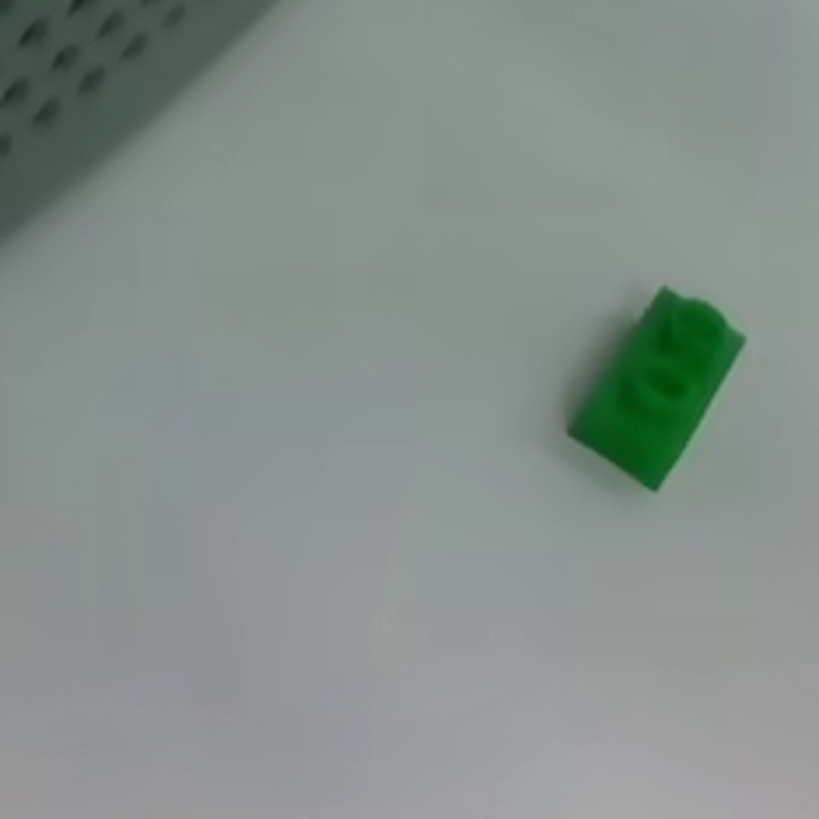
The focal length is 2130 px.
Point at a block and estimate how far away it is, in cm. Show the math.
Location: (659, 383)
Edges: (611, 353), (706, 413)
Size in pixels = √((706 - 611)² + (413 - 353)²) = 112 px
True size ≈ 1.6 cm
Distance = focal length · true size / size in pixels = 2130 · 1.6 / 112 = 30.4 cm
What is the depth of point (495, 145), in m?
0.356
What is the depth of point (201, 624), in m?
0.277
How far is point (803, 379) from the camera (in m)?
0.340
